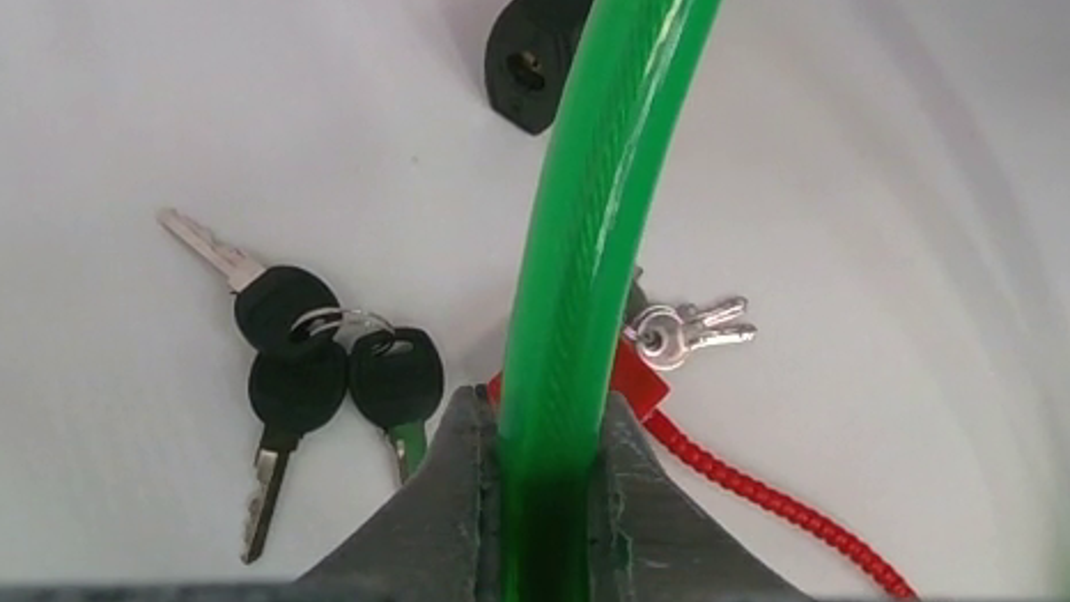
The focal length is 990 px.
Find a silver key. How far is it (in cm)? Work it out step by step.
Pixel: (233, 260)
Edge pixels: (160, 219), (252, 280)
Apparent size = √((252 − 160)² + (280 − 219)²) = 110 px
Real size ≈ 2.8 cm
Depth = focal length × real size / apparent size = 990 × 2.8 / 110 = 25.2 cm
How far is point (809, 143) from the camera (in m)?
0.276
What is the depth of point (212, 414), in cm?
23.1
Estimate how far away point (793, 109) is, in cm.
27.9
